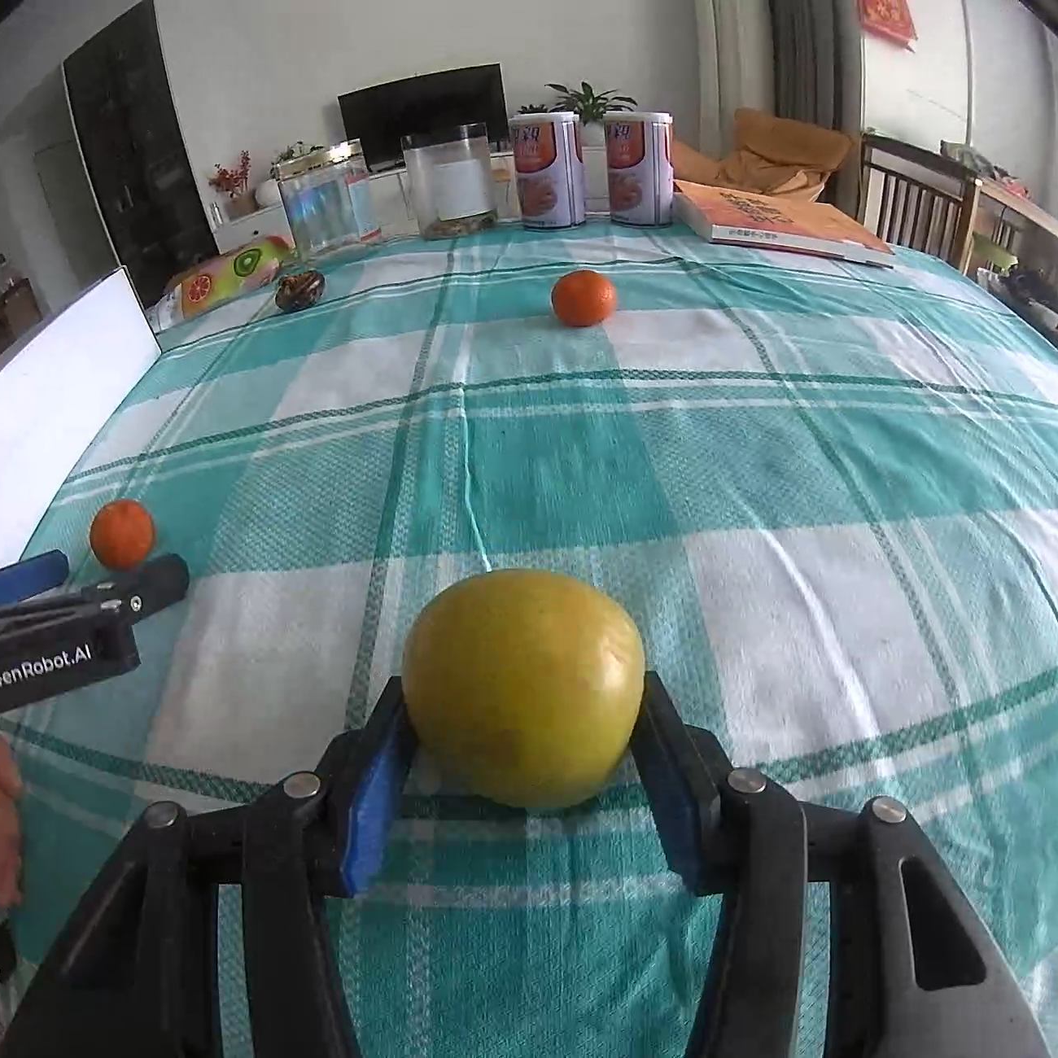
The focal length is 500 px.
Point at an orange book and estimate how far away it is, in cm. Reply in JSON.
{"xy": [722, 215], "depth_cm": 34.6}
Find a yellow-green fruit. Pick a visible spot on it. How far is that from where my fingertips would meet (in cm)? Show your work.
Where the fingertips would meet: pixel (523, 698), depth ≈ 12.9 cm
Yellow-green fruit: pixel (522, 666), depth ≈ 8.6 cm
Forward = object depth − fingertip depth = 8.6 − 12.9 = -4.3 cm
Right of the fingertips ≈ -0.1 cm
Down from the fingertips ≈ -1.8 cm
Distance = √(forward² + right² + down²) = √((-4.3)² + (-0.1)² + (-1.8)²) = 4.7 cm
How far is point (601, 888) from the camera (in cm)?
9.5
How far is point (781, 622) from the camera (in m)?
0.132
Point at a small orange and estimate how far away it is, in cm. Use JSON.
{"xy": [582, 295], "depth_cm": 24.0}
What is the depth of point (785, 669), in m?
0.123
